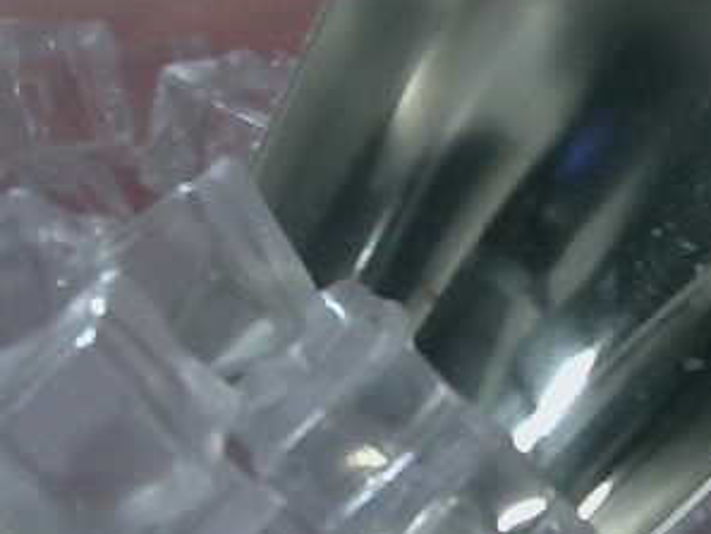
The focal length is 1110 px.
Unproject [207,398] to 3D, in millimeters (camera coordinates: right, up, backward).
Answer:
(-14, -12, -106)

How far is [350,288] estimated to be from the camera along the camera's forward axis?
12.4cm

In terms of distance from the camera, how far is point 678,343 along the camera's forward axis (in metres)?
0.129

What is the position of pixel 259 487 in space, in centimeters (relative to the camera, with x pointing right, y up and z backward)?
(-0.9, -2.0, -10.4)

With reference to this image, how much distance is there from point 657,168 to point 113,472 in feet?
0.232

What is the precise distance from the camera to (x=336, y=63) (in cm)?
14.7

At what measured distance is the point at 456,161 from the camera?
0.451 ft

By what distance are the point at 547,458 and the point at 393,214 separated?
1.41 inches

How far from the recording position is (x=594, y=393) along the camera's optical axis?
5.15 inches

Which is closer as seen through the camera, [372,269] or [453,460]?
[453,460]

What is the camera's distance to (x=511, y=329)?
0.135 m

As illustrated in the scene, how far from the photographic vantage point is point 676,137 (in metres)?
0.129

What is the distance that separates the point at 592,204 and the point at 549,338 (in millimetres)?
17

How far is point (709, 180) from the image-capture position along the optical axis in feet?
0.419

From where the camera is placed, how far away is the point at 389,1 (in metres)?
0.144

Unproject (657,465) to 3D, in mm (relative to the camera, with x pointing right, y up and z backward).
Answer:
(35, -23, -128)

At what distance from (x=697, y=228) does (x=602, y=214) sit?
1.1 centimetres
